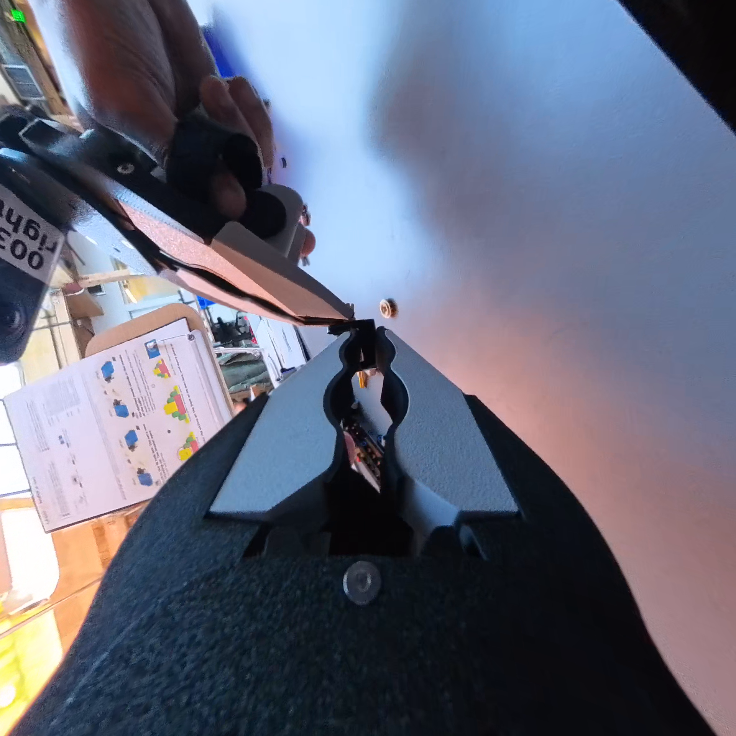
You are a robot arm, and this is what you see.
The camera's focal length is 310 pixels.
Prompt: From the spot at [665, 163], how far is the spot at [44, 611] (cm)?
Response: Just about 484.0 cm.

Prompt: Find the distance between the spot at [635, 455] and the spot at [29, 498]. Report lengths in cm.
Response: 495.0 cm

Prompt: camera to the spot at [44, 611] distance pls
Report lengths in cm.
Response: About 291.9 cm.

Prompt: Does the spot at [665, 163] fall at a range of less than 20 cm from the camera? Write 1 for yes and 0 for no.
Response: 1

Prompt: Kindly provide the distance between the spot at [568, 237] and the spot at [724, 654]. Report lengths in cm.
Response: Looks like 14.4 cm.

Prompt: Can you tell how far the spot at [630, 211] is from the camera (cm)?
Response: That's 8.5 cm.

